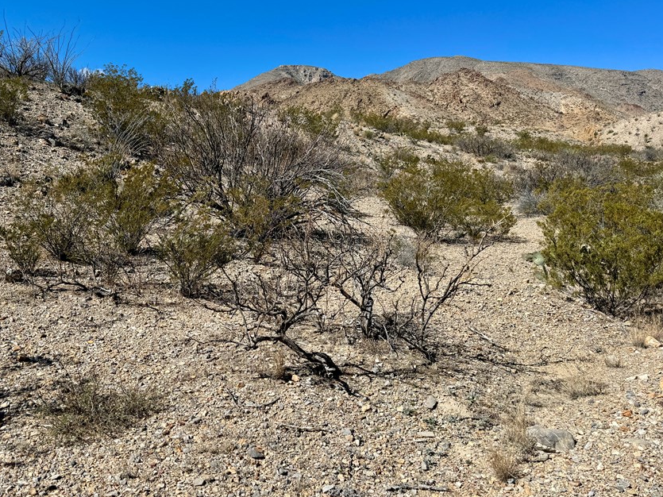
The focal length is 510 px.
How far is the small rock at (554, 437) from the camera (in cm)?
334.6
